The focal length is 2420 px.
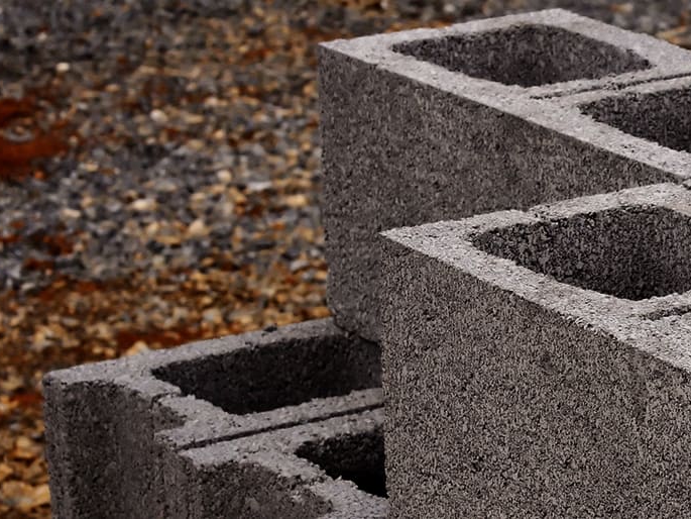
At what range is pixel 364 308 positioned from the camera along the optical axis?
6.89 meters

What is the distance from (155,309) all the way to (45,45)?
4.14 m

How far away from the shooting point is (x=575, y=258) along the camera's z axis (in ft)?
16.2

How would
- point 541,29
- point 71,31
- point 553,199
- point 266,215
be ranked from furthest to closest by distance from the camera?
point 71,31, point 266,215, point 541,29, point 553,199

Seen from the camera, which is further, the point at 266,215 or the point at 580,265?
the point at 266,215

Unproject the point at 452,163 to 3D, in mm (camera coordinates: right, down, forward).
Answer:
(273, -246, 6158)

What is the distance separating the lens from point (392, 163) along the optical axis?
21.2 feet

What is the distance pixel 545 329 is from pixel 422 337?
1.54 ft

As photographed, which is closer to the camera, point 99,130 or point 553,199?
point 553,199

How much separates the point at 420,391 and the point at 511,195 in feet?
3.58

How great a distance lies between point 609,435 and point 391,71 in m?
2.18

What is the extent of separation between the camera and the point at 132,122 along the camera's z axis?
1254cm

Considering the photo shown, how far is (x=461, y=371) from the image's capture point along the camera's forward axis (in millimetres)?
4733

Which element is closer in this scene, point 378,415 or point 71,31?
point 378,415

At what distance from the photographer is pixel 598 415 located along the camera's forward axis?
14.3 feet

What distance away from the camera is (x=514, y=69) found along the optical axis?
6964mm

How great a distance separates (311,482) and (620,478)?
168 centimetres

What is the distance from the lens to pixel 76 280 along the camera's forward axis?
10540 millimetres

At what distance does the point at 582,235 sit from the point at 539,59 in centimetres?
208

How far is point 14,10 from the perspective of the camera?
14.6 m

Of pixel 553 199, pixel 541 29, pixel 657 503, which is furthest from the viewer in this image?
pixel 541 29

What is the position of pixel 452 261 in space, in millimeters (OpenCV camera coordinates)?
(205, 3, 4629)

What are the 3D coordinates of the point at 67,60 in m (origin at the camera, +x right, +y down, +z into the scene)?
(-1.57, -1.13, 13.78)
